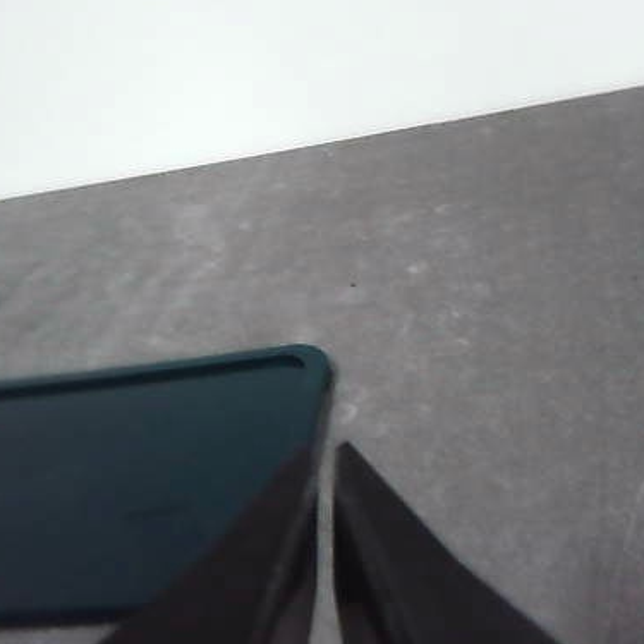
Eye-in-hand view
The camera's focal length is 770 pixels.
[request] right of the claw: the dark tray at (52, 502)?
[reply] Nope
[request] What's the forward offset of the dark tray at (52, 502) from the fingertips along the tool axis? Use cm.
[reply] 19.0
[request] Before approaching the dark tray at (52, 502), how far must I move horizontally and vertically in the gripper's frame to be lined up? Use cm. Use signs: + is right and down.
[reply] -12.3, 14.8
